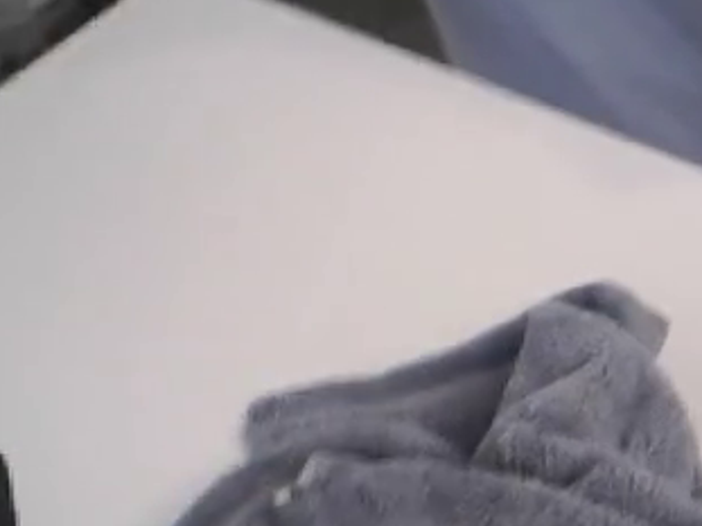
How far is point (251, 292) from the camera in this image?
554mm

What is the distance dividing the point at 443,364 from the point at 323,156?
187 millimetres

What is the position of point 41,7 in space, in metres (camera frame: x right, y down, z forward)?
(-0.718, -0.597, 2.709)

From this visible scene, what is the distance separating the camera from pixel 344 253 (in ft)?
1.794

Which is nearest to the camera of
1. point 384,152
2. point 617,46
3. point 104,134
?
point 384,152

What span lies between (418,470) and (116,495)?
0.642 feet

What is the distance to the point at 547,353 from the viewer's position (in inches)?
15.02

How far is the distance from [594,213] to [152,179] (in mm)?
274

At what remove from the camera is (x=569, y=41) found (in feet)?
4.126

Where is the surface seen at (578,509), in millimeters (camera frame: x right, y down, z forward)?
(58, 63, 278)

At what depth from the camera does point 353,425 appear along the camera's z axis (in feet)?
1.396

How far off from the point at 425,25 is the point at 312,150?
0.985 m

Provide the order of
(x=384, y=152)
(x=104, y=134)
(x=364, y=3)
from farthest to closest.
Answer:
(x=364, y=3), (x=104, y=134), (x=384, y=152)

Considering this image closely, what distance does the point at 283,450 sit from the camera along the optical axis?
1.398 feet

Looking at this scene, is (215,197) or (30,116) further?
(30,116)

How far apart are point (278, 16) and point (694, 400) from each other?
1.364 ft

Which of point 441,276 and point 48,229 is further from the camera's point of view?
point 48,229

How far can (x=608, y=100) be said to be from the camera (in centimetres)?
127.8

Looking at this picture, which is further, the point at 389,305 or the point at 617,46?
the point at 617,46

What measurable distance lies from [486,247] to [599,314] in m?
0.116

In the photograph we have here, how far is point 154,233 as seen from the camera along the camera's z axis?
24.32 inches

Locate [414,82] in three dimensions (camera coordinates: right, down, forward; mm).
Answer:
(35, -101, 621)

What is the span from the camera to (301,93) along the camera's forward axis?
0.656 meters
